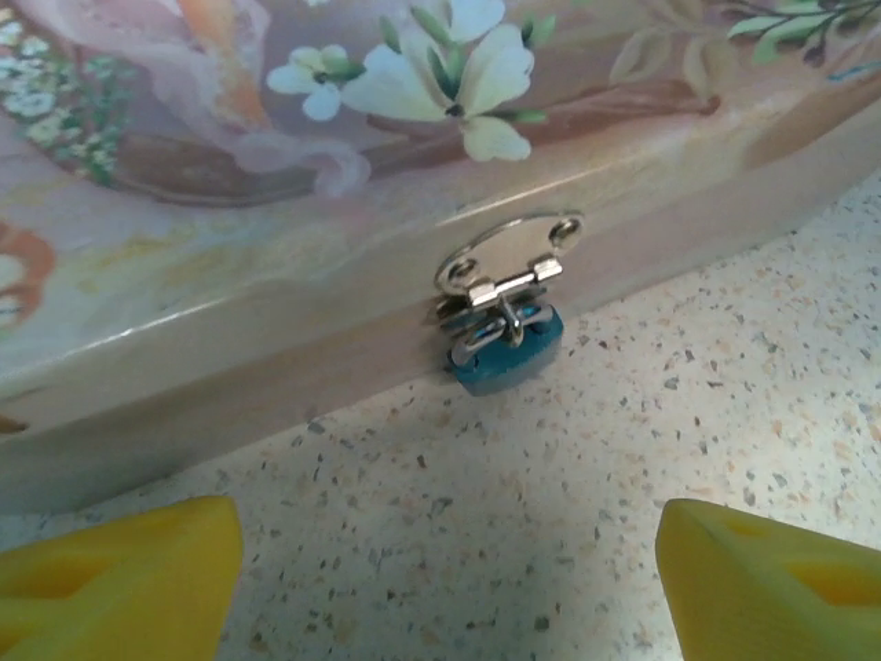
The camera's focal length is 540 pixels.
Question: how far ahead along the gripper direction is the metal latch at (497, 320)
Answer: 17 mm.

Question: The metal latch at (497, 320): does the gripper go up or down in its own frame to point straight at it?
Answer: Up.

